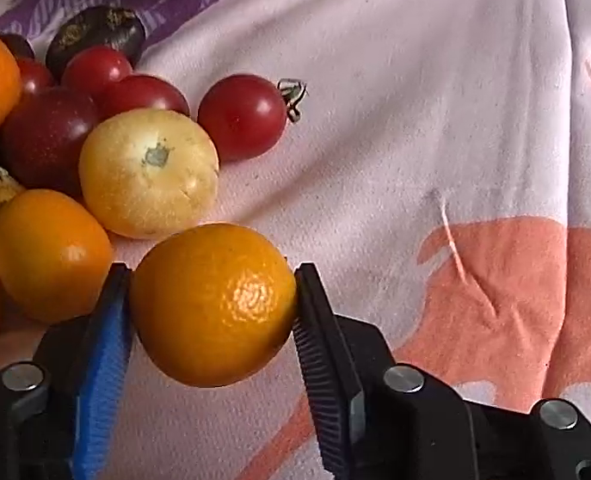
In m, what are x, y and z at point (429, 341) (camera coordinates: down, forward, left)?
(0.028, 0.140, -0.037)

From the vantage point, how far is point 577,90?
189mm

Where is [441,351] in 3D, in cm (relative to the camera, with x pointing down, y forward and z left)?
(3.1, 13.8, -4.0)

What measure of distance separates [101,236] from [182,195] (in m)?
0.027

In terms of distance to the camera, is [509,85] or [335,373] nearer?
[335,373]

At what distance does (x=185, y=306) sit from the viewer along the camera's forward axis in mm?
103

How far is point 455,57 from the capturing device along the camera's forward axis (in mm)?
206

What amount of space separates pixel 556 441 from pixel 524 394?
2.55 inches

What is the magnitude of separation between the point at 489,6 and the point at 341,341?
201 mm

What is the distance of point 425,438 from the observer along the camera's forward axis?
0.229 ft

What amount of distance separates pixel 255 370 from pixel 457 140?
0.113m

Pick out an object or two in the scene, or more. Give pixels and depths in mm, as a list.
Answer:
- small orange [212,302]: 103 mm

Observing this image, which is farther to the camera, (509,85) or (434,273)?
(509,85)

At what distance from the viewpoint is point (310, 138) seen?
188 millimetres

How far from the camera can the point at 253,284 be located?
0.107 metres

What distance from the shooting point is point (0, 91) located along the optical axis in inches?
6.15

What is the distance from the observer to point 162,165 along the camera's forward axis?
14.9cm

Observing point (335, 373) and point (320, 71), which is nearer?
point (335, 373)
